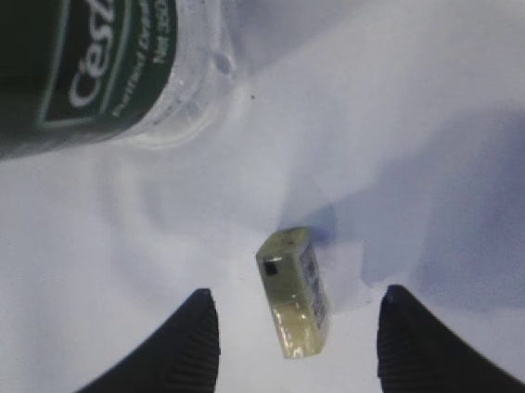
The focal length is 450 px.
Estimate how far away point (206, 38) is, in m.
0.136
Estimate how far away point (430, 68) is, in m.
0.124
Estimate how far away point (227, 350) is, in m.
0.164
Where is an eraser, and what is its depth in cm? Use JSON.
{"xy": [294, 293], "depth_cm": 12.6}
